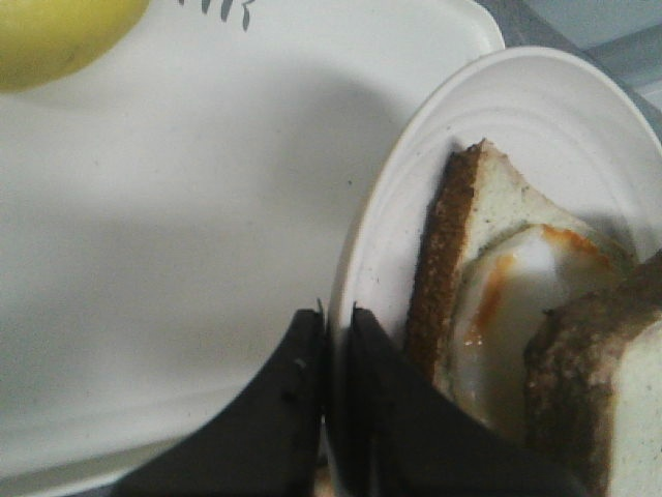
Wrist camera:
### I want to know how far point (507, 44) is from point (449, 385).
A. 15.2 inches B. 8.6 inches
A

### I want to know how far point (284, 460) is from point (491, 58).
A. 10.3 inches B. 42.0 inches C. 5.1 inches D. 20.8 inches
C

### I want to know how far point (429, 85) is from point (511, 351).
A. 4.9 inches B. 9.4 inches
B

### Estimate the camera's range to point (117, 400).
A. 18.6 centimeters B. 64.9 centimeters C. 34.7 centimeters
A

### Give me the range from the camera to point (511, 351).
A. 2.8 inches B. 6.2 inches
B

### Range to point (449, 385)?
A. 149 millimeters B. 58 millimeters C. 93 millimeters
A

